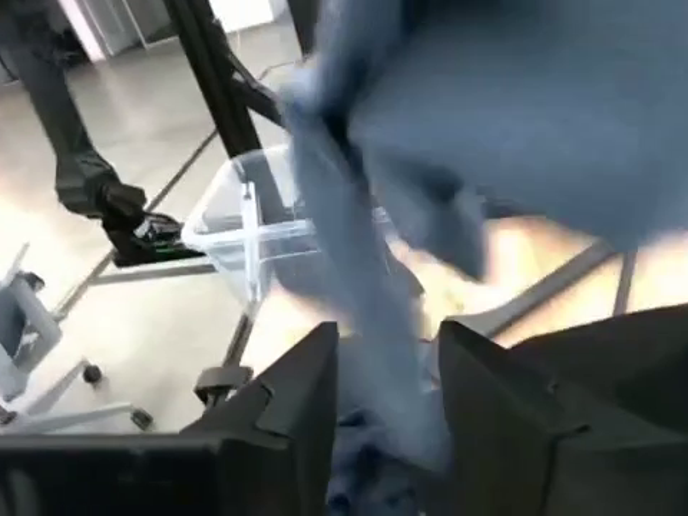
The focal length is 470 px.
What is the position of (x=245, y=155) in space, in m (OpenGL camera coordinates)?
(-0.123, 0.128, -0.577)

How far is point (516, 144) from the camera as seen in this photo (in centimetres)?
7.8

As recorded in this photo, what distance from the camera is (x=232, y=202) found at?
56.2cm

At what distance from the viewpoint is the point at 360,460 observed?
0.339 m

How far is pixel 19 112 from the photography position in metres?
5.289

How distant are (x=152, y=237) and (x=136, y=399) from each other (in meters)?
1.187

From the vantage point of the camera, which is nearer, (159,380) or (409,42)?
(409,42)

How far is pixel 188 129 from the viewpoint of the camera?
394.8 centimetres

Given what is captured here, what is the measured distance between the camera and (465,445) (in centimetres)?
8.9

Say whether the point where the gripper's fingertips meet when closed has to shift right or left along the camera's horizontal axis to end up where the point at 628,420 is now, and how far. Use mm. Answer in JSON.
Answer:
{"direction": "right", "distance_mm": 28}

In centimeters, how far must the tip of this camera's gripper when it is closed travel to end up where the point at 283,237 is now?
32.1

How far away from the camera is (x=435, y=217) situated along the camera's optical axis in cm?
10.1

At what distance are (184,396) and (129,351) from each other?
44.0 centimetres

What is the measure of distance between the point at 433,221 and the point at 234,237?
1.152 ft

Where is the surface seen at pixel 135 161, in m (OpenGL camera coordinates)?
(-1.664, 0.772, -3.671)

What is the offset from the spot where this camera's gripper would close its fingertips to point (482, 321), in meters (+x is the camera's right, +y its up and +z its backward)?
(0.125, -0.043, -0.342)

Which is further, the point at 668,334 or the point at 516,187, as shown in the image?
the point at 668,334

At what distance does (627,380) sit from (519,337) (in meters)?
0.129

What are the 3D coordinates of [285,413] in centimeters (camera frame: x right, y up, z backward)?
(-0.8, -2.1, -6.3)

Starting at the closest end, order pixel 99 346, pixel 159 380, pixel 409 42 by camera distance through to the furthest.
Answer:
pixel 409 42 < pixel 159 380 < pixel 99 346

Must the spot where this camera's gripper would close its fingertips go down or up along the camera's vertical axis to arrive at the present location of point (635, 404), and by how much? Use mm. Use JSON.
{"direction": "down", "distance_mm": 77}

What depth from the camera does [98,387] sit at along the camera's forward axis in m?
1.781

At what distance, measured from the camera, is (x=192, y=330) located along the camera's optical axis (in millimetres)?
1916

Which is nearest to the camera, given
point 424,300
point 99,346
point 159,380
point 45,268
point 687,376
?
point 687,376

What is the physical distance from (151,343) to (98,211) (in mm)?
1409

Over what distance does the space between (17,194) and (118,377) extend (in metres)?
2.734

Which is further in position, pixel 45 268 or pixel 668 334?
pixel 45 268
